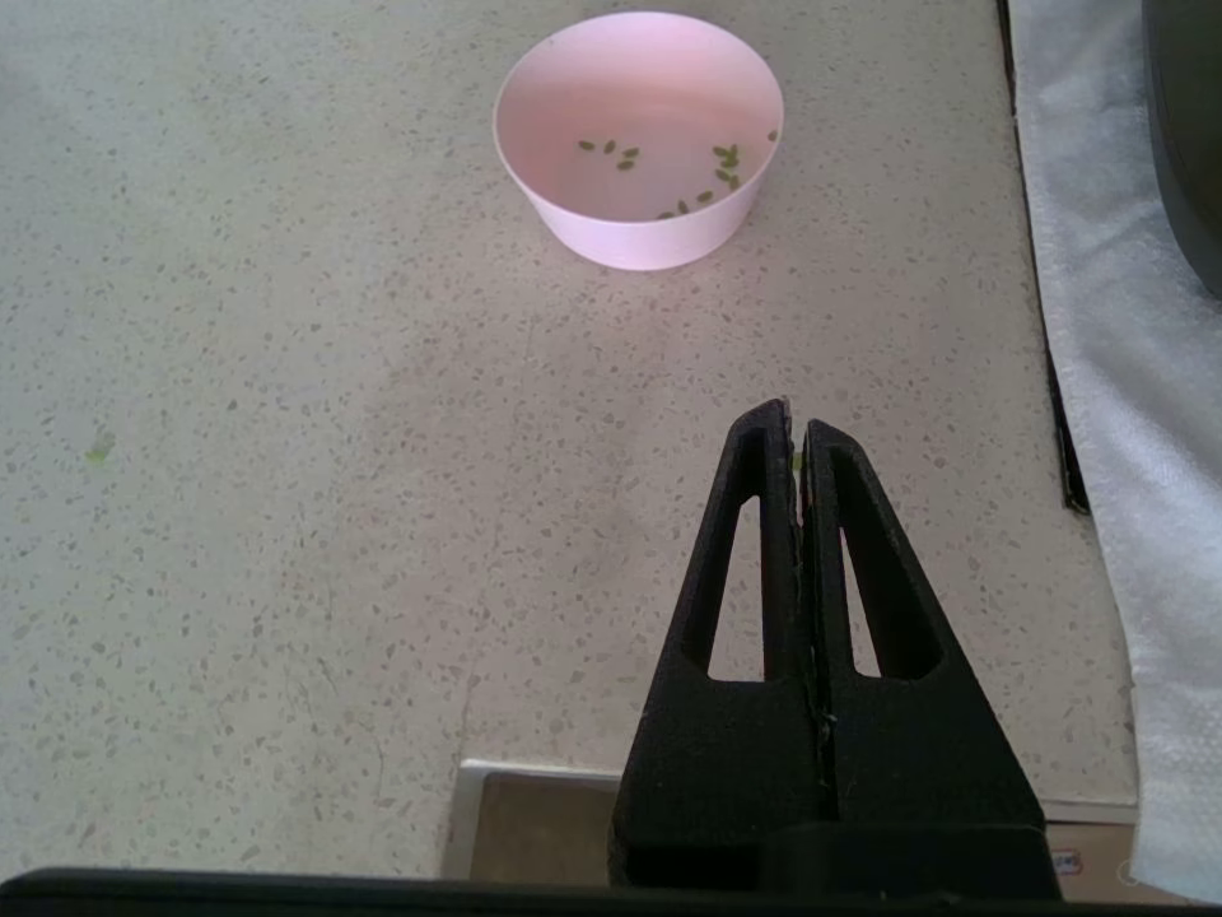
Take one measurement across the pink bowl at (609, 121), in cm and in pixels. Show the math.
Actual size ≈ 11.9 cm
Opposite edges: (510, 71), (755, 194)
Apparent size = √((755 - 510)² + (194 - 71)²) = 274 px
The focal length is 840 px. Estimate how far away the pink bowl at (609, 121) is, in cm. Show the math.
Distance = focal length × actual size / apparent size = 840 × 11.9 / 274 = 36.5 cm
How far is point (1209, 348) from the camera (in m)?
0.341
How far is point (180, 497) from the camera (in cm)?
32.1
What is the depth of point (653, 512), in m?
0.317
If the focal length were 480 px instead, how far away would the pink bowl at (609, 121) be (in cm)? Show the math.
Distance = focal length × actual size / apparent size = 480 × 11.9 / 274 = 20.8 cm
